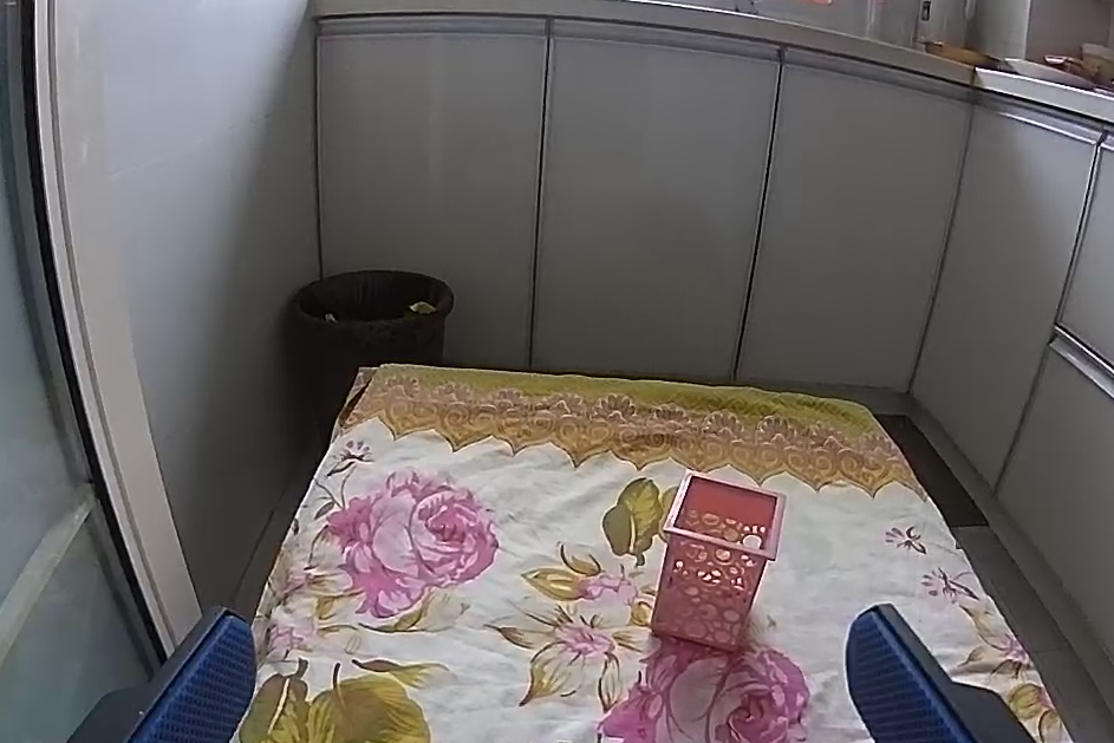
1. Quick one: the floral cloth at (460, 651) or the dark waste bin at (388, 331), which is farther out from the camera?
The dark waste bin.
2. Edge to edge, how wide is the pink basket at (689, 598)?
Approx. 2.6 in.
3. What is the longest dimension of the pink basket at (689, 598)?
Approx. 4.6 in.
